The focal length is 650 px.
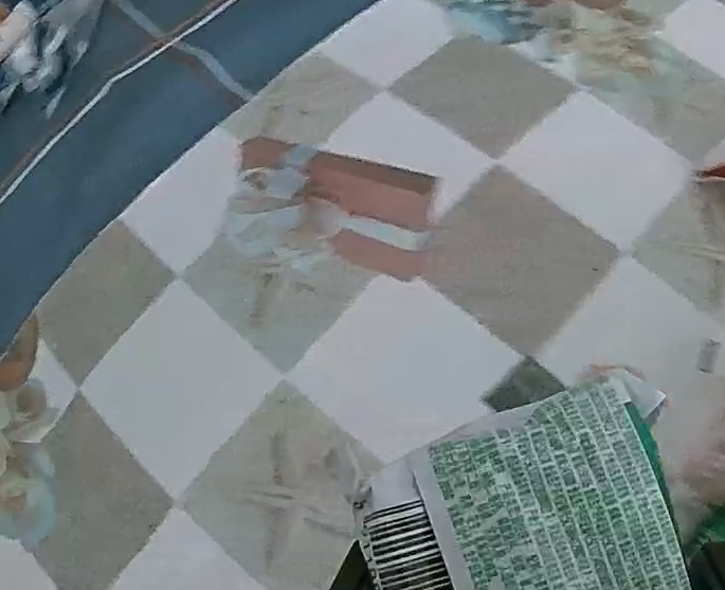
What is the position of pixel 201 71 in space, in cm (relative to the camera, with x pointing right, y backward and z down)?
(-8.7, -31.4, -11.4)

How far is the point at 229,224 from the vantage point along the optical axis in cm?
26.9

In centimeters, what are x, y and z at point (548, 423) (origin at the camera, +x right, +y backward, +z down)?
(3.2, -10.7, 2.2)

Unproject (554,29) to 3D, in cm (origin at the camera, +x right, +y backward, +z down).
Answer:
(8.8, -29.9, -13.7)

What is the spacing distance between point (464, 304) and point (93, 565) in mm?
172

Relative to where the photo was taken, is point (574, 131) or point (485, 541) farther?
point (574, 131)

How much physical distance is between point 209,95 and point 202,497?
0.615 ft

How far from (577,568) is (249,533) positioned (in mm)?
148

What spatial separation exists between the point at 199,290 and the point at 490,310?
116 millimetres

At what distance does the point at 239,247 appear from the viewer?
26.3 cm

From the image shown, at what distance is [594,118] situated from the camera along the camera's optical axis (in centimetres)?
27.1

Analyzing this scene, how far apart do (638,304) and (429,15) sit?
184 mm

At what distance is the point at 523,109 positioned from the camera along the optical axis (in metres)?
0.276

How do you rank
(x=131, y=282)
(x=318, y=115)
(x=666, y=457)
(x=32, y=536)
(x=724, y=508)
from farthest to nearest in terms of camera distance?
(x=318, y=115)
(x=131, y=282)
(x=32, y=536)
(x=666, y=457)
(x=724, y=508)

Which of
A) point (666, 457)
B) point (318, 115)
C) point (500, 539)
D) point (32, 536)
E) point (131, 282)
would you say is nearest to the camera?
point (500, 539)

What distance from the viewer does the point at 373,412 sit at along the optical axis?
0.739 ft

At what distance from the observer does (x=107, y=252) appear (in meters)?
0.273

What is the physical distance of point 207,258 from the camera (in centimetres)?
26.3

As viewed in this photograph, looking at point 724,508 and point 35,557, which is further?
point 35,557

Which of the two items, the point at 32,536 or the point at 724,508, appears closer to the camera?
the point at 724,508

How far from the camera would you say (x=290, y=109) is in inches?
11.51

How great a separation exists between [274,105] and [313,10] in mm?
70

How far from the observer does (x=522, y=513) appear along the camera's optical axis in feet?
0.326
